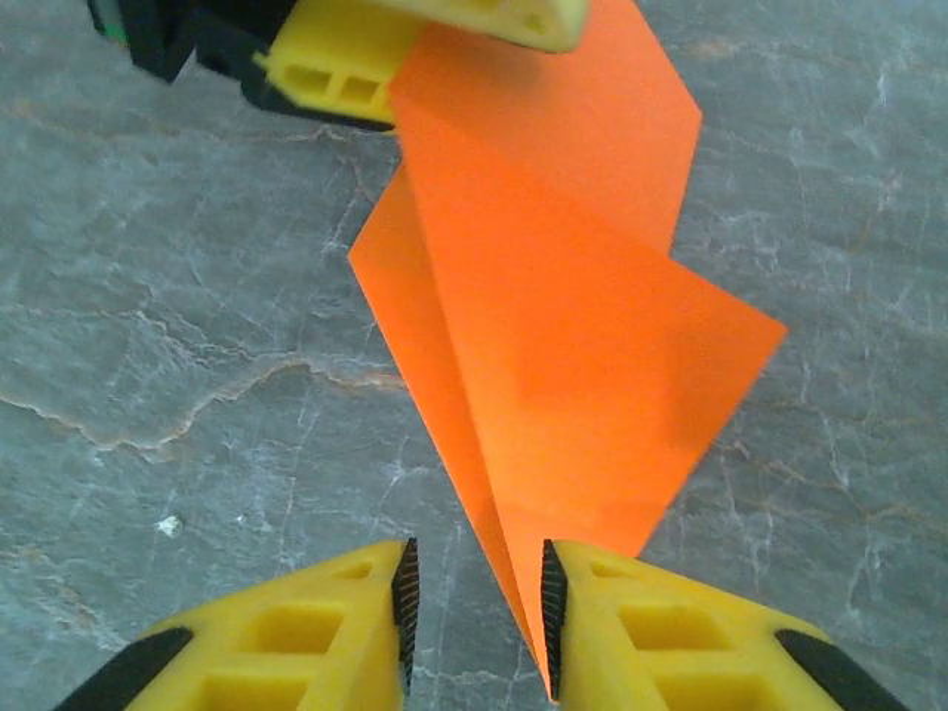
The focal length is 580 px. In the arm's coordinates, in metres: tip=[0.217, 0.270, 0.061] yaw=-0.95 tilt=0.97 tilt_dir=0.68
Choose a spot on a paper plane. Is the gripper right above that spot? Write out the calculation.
Paper plane: pixel (563, 326)
Going straight down, the gripper lands at: (498, 601)
Gap right in the picture ≈ 0.016 m
Gap up in the picture ≈ 0.046 m
Picture right, in the arm's axes = (cos(yaw), sin(yaw)) = (cos(-0.95), sin(-0.95)) = (0.582, -0.813)
Picture up, in the arm's axes = (-sin(yaw), cos(yaw)) = (0.813, 0.582)
Move = gap right × picture right + gap up × picture up = 0.016 × (0.582, -0.813) + 0.046 × (0.813, 0.582) = (0.047, 0.014) m
Target = tip + move = (0.217, 0.270) + (0.047, 0.014) = (0.264, 0.284) m
Length of the move = √(0.047² + 0.014²) = 0.049 m
Lined up (within 0.02 m)? 0.049 ≥ 0.02, so no
